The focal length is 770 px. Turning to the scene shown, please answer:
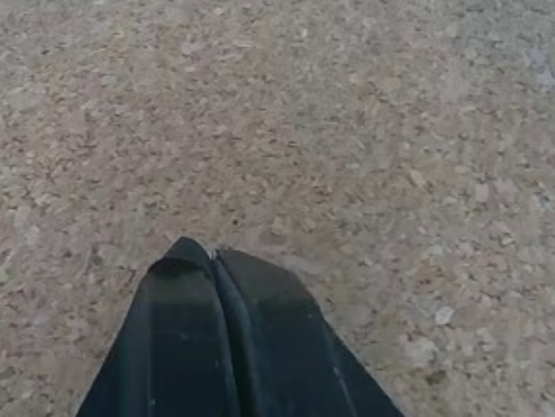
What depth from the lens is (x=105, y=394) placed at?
0.074 metres

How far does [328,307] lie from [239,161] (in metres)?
0.029

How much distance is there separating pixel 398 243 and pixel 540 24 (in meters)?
0.061

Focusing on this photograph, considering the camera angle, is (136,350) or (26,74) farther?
(26,74)

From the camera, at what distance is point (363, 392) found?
2.92 inches

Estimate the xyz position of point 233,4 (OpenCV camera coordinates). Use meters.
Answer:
(-0.009, -0.039, 0.148)

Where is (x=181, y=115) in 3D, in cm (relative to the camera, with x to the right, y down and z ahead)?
(-1.6, -1.6, 12.8)

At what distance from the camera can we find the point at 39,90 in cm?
12.9

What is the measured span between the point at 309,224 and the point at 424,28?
0.052 metres

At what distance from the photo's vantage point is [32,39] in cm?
13.7

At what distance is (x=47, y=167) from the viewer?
0.387 feet

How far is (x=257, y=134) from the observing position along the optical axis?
0.126 meters

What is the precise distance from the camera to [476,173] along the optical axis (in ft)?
0.409

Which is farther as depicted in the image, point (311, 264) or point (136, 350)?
point (311, 264)

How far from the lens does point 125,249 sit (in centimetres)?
11.0

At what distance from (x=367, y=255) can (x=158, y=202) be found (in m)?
0.032

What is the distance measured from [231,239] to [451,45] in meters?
0.060

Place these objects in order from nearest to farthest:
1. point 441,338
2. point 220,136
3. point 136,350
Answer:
1. point 136,350
2. point 441,338
3. point 220,136

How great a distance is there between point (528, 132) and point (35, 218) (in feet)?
0.263

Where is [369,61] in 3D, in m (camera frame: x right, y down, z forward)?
(0.016, -0.026, 0.140)

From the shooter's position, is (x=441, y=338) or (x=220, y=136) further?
(x=220, y=136)

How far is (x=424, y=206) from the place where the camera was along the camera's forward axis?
120 mm

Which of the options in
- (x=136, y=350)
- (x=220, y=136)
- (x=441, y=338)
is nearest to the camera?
(x=136, y=350)
